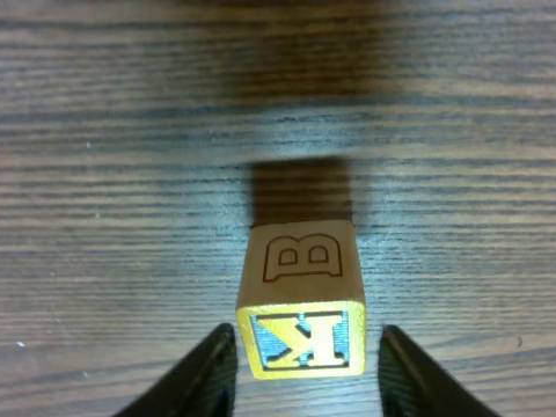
From the look of it, point column 525, row 206 is 10.0cm from the camera.
From the look of it, point column 327, row 277 is 8.9cm from the camera.
Taking depth into account, point column 327, row 277 and point column 143, row 229 are 5.8cm apart.
A string stretched from point column 525, row 206 to point column 50, row 229 would measure 13.8cm.
Point column 50, row 229 is at a depth of 11.5cm.
